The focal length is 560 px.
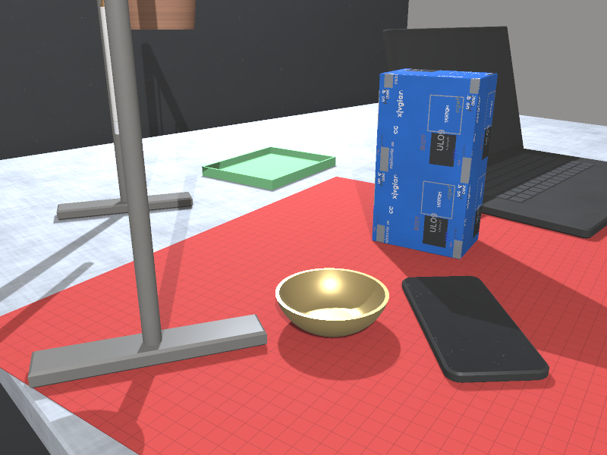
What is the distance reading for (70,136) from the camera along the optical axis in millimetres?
1022

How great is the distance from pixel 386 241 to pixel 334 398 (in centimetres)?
26.9

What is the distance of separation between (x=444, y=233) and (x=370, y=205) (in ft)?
0.563

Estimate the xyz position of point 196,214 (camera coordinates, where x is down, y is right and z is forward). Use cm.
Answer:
(-1.6, -13.1, 69.5)

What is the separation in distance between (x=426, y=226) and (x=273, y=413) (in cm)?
29.1

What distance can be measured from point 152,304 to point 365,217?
1.158ft

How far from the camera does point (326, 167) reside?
2.954 ft

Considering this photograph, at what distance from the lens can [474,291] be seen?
0.481 meters

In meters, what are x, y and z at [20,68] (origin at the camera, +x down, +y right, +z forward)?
(-0.264, -0.470, 0.937)

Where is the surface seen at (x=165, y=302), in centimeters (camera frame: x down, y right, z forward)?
(6.4, -11.7, 47.9)

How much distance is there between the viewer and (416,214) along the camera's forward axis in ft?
1.882

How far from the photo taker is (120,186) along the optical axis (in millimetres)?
691

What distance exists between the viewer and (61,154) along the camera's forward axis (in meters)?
0.993

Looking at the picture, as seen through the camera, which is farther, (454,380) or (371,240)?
(371,240)

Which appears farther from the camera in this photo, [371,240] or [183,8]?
[371,240]

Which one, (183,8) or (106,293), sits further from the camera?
(106,293)

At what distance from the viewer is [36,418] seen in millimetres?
359

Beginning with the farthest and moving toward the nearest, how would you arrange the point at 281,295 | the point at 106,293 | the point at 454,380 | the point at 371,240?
the point at 371,240
the point at 106,293
the point at 281,295
the point at 454,380

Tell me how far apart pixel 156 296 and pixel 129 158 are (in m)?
0.098

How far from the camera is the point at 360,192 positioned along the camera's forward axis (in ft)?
2.545

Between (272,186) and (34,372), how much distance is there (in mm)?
468

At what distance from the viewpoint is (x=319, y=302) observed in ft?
1.534

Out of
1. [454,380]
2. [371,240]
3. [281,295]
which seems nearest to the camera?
[454,380]
